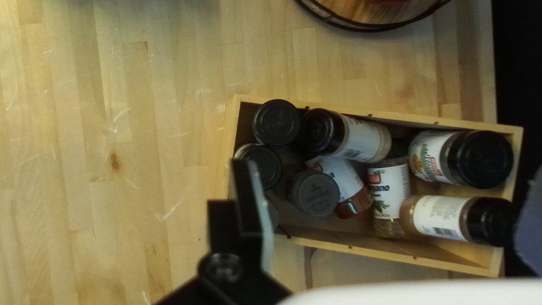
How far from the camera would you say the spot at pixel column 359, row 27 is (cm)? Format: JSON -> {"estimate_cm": 57.4}
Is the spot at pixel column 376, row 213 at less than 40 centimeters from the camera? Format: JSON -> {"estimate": false}
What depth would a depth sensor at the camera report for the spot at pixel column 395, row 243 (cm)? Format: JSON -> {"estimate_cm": 56.9}
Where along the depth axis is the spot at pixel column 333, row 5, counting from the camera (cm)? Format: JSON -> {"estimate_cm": 57.5}
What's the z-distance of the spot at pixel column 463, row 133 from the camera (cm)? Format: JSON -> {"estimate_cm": 50.2}
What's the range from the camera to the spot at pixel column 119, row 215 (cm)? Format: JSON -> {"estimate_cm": 55.5}
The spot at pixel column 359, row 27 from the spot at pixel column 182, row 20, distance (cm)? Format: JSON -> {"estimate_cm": 20.0}
